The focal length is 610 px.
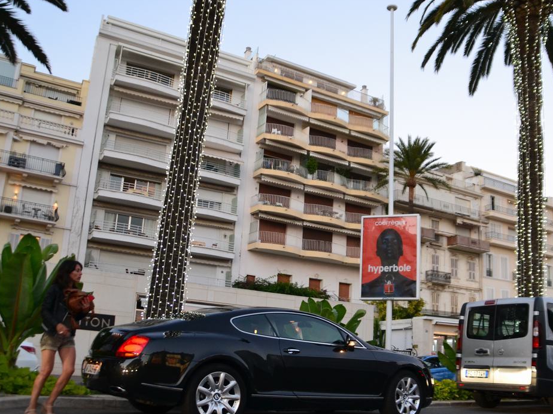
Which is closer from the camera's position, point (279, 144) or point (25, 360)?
point (25, 360)

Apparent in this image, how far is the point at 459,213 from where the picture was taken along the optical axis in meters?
50.4

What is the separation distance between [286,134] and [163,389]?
36.8 m

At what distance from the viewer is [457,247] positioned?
4921 centimetres

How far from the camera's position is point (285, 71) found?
148 feet

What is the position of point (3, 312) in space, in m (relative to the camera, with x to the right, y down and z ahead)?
(-4.14, 1.60, 9.41)

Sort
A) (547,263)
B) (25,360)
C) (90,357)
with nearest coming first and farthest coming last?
(90,357) < (25,360) < (547,263)

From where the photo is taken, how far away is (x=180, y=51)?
130 feet

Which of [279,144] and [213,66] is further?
[279,144]

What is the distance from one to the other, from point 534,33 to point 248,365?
14196 millimetres

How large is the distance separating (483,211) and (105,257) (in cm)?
3292

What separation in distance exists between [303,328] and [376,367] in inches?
47.3

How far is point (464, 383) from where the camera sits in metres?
11.4

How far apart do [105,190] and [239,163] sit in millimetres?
9258

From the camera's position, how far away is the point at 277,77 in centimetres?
4296

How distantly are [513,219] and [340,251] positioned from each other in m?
20.0

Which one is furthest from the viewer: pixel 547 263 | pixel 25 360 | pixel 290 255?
pixel 547 263

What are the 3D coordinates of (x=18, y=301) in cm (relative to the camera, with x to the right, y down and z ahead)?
(-391, 144, 939)

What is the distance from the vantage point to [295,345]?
25.1 ft

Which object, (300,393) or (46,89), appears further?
(46,89)

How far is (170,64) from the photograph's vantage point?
38426mm

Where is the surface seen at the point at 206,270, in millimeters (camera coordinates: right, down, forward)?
(-4392, 4020, 38166)

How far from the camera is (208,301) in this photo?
28.8m
